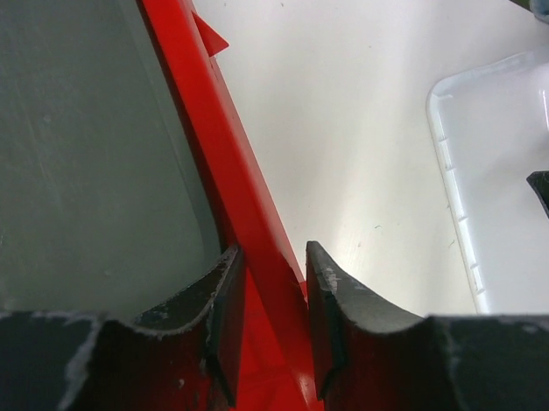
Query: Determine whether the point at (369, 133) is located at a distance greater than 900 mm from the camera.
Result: No.
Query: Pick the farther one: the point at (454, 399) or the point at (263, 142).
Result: The point at (263, 142).
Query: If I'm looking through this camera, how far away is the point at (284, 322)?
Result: 135 mm.
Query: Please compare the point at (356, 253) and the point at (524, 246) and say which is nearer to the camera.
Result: The point at (356, 253).
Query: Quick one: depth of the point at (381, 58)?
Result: 470 mm.
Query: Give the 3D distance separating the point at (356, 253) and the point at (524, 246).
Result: 322 mm.
